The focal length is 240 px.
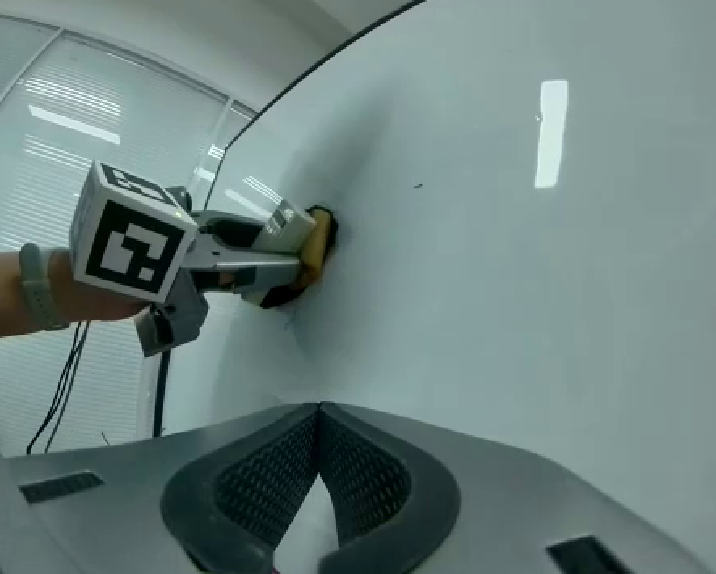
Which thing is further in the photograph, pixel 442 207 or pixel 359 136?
pixel 359 136

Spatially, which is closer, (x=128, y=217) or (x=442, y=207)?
(x=128, y=217)

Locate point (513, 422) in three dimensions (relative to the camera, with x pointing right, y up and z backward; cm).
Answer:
(8.2, -7.0, -10.9)

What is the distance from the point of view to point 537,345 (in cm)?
11.4

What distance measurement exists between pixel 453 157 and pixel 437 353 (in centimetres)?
14.4

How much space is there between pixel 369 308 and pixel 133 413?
120.0 centimetres

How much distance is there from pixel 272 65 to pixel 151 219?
1624 millimetres

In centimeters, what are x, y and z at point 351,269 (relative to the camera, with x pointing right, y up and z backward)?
(-0.5, 1.5, -20.8)

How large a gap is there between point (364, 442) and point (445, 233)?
13.7 cm

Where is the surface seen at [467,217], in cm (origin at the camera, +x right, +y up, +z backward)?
(7.4, 4.6, -15.5)

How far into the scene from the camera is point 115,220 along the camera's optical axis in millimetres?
94

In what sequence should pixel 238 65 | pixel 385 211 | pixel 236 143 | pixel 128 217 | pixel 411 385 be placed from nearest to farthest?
pixel 128 217
pixel 411 385
pixel 385 211
pixel 236 143
pixel 238 65

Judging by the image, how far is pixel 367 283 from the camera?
193 millimetres

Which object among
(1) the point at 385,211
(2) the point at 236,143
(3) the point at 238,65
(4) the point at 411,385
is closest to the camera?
(4) the point at 411,385

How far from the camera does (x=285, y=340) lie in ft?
0.775

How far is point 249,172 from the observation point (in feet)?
1.366

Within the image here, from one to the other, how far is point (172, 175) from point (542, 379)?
1.292 metres

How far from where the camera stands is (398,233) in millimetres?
187

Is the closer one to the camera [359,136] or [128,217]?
[128,217]

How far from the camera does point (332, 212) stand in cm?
23.9

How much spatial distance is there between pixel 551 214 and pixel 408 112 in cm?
17.3

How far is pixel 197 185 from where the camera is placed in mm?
923

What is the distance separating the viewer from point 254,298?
235 millimetres
